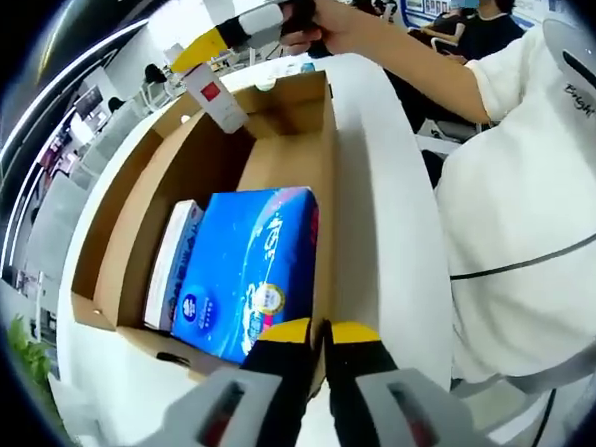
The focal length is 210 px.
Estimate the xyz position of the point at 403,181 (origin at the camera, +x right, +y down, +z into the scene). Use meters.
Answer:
(0.119, -0.048, 0.214)

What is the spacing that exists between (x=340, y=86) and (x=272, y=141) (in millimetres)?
208

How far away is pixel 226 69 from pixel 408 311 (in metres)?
4.707

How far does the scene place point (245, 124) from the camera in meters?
0.284

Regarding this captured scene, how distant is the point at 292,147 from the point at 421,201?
0.595 ft

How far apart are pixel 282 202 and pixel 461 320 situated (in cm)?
20.1

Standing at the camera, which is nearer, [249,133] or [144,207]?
[144,207]

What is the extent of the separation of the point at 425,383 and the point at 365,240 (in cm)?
15.6

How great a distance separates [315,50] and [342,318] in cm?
30.6

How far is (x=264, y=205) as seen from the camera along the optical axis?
6.48 inches

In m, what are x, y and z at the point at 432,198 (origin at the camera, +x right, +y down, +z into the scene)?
(0.145, -0.028, 0.194)

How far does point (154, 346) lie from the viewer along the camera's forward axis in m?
0.100

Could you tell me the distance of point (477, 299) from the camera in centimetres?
13.4

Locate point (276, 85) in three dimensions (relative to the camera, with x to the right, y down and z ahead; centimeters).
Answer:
(-3.0, -17.2, 22.3)

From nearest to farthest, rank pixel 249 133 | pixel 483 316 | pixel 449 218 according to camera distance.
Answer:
pixel 483 316 < pixel 449 218 < pixel 249 133

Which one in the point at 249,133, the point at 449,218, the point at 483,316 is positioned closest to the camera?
the point at 483,316

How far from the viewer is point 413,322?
5.69 inches

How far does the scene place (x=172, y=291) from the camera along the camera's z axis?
0.149 metres

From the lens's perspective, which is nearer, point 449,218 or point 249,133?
point 449,218

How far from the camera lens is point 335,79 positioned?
38.2 centimetres

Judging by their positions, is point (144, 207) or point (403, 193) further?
point (403, 193)

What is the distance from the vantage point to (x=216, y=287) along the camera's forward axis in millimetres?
141

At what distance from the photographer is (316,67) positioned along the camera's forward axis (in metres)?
0.448
